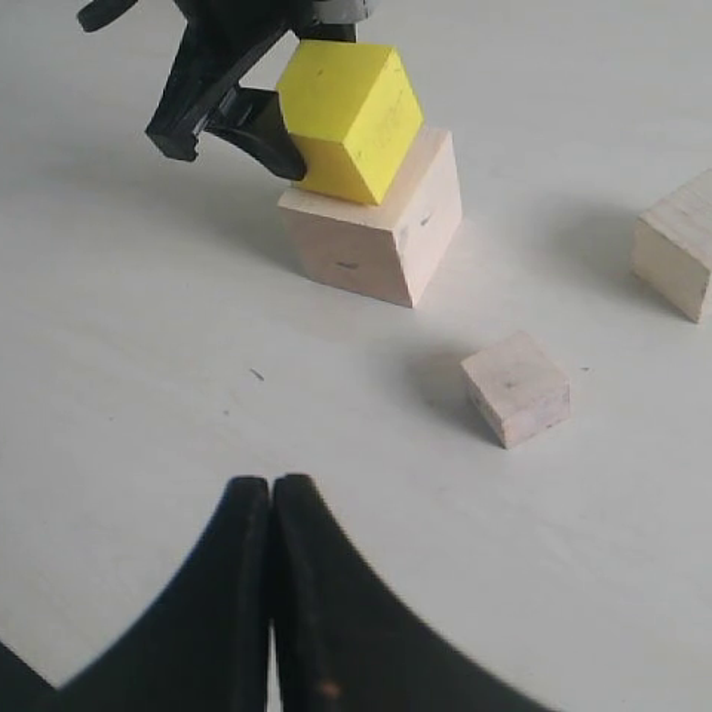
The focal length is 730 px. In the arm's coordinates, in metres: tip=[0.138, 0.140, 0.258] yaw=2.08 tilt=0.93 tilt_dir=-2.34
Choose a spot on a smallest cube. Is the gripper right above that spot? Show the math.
Smallest cube: pixel (519, 389)
Spot straight below the gripper: (462, 678)
Offset right in the picture: about 0.048 m
Offset up in the picture: about 0.131 m
Picture right, in the arm's axes = (cos(yaw), sin(yaw)) = (cos(2.08), sin(2.08)) = (-0.487, 0.873)
Picture up, in the arm's axes = (-sin(yaw), cos(yaw)) = (-0.873, -0.487)
Move = offset right * picture right + offset up * picture up = 0.048 * (-0.487, 0.873) + 0.131 * (-0.873, -0.487) = (-0.138, -0.022) m
New position = tip + move = (0.138, 0.140) + (-0.138, -0.022) = (0.000, 0.118) m
Distance to move = sqrt((-0.138)^2 + (-0.022)^2) = 0.140 m
Lined up (within 0.02 m)? 0.140 >= 0.02, so no
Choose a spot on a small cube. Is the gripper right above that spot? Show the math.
Small cube: pixel (687, 236)
Spot straight below the gripper: (462, 678)
Offset right in the picture: about 0.141 m
Offset up in the picture: about 0.202 m
Picture right, in the arm's axes = (cos(yaw), sin(yaw)) = (cos(2.08), sin(2.08)) = (-0.487, 0.873)
Picture up, in the arm's axes = (-sin(yaw), cos(yaw)) = (-0.873, -0.487)
Move = offset right * picture right + offset up * picture up = 0.141 * (-0.487, 0.873) + 0.202 * (-0.873, -0.487) = (-0.245, 0.025) m
New position = tip + move = (0.138, 0.140) + (-0.245, 0.025) = (-0.107, 0.165) m
Distance to move = sqrt((-0.245)^2 + 0.025^2) = 0.246 m
Lined up (within 0.02 m)? 0.246 >= 0.02, so no
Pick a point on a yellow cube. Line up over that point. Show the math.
Yellow cube: pixel (350, 110)
Spot straight below the gripper: (462, 678)
Offset right in the picture: about -0.012 m
Offset up in the picture: about 0.258 m
Picture right, in the arm's axes = (cos(yaw), sin(yaw)) = (cos(2.08), sin(2.08)) = (-0.487, 0.873)
Picture up, in the arm's axes = (-sin(yaw), cos(yaw)) = (-0.873, -0.487)
Move = offset right * picture right + offset up * picture up = -0.012 * (-0.487, 0.873) + 0.258 * (-0.873, -0.487) = (-0.219, -0.136) m
New position = tip + move = (0.138, 0.140) + (-0.219, -0.136) = (-0.081, 0.004) m
Distance to move = sqrt((-0.219)^2 + (-0.136)^2) = 0.258 m
Lined up already (within 0.02 m)? 0.258 >= 0.02, so no
